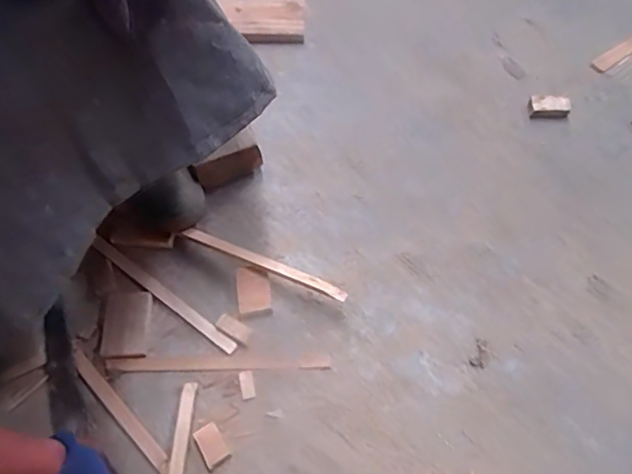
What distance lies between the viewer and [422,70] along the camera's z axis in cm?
93.3

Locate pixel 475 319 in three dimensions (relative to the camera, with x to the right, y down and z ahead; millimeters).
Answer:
(216, 112, 709)

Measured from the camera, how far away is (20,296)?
1.410ft

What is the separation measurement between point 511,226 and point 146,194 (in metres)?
0.525

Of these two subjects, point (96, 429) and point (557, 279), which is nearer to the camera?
point (96, 429)

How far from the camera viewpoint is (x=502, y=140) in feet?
2.785

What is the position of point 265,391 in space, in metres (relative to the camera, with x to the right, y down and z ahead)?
(-0.063, 0.193, 0.668)

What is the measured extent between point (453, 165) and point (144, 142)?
19.57 inches

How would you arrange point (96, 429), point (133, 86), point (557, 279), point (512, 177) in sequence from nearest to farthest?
point (133, 86) < point (96, 429) < point (557, 279) < point (512, 177)

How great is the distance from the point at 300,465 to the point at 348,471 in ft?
0.184

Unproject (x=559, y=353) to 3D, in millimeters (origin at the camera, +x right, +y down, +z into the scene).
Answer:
(322, 155, 686)

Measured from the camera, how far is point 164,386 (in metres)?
0.680

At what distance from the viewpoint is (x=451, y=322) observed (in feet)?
2.323

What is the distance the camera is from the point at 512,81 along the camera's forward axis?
2.924ft

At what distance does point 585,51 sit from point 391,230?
0.509m

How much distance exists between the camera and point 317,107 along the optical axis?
884mm

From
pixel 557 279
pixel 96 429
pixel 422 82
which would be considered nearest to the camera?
pixel 96 429

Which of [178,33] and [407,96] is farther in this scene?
[407,96]

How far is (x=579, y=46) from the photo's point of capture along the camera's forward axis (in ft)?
3.014

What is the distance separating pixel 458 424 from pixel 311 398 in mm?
183

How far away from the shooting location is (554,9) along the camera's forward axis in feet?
3.205

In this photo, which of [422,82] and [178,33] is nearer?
[178,33]

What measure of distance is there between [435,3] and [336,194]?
0.487m
